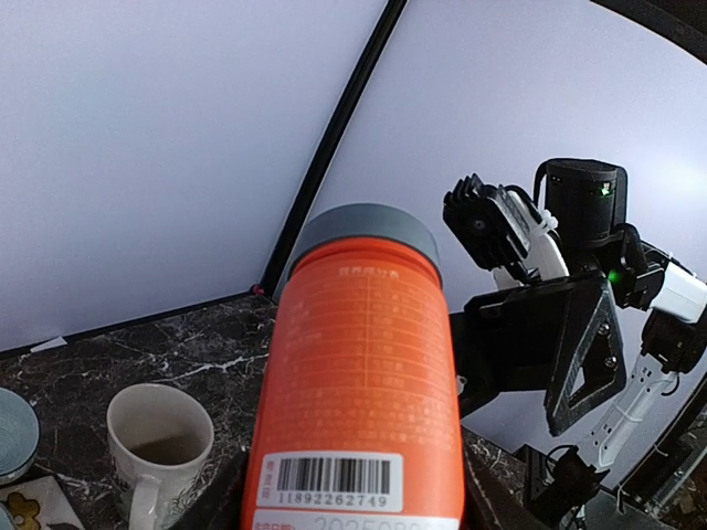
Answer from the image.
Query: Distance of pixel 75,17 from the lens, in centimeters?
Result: Approximately 27.4 cm.
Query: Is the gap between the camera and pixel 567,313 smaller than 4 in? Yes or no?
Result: No
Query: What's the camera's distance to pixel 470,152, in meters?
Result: Approximately 0.727 m.
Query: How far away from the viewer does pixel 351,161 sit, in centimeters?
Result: That's 84.5 cm.
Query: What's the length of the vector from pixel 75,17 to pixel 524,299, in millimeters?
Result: I'd say 496 mm.
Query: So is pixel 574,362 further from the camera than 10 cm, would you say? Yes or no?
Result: Yes
